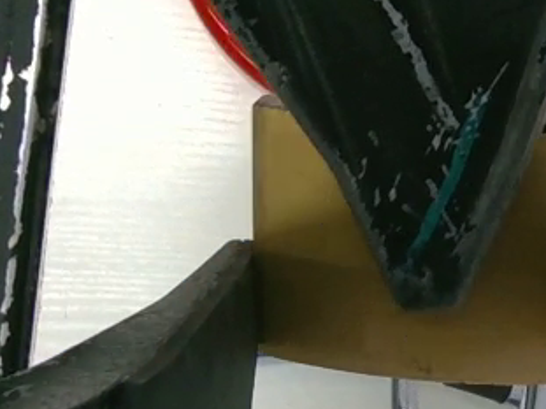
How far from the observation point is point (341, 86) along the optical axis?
0.375ft

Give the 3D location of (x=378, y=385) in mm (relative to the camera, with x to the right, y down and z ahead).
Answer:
(38, 63, 267)

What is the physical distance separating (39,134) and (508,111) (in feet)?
0.668

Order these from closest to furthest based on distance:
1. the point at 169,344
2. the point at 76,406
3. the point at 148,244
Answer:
the point at 76,406, the point at 169,344, the point at 148,244

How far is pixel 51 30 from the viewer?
275 mm

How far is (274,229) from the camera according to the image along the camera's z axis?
5.30 inches

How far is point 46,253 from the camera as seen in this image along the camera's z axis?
269mm

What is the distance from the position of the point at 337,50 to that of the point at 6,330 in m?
0.190

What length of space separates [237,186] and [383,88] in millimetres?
165

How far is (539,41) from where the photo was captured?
0.302 ft

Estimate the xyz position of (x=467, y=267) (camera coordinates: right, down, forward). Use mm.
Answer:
(31, 10, 117)

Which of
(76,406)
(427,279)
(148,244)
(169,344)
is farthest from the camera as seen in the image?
(148,244)

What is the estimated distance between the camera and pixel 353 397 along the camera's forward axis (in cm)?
26.7

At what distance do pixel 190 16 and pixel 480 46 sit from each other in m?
0.193

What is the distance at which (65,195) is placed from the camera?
27.1cm

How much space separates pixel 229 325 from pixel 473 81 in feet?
0.168

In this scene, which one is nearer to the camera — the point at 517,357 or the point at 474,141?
the point at 474,141

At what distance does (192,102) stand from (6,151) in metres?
0.060

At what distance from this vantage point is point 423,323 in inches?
5.27

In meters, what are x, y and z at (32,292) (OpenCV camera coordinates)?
(-0.074, 0.028, 0.268)

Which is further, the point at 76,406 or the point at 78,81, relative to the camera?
the point at 78,81

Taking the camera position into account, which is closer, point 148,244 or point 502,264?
point 502,264

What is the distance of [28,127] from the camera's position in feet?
0.894
